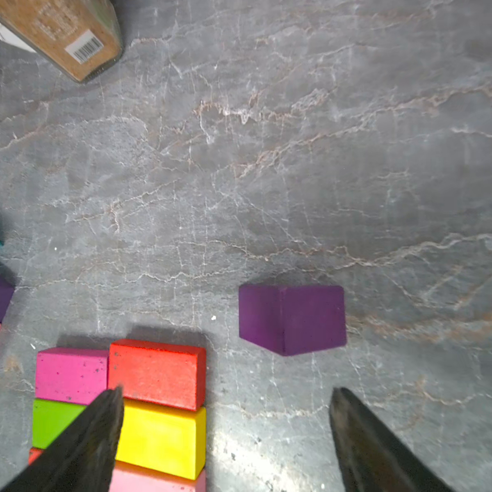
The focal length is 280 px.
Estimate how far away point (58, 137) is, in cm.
22.2
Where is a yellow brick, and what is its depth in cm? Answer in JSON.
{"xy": [164, 433], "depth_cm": 15.8}
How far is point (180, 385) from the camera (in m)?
0.157
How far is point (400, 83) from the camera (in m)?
0.147
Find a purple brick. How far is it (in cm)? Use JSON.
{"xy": [292, 320], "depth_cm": 12.9}
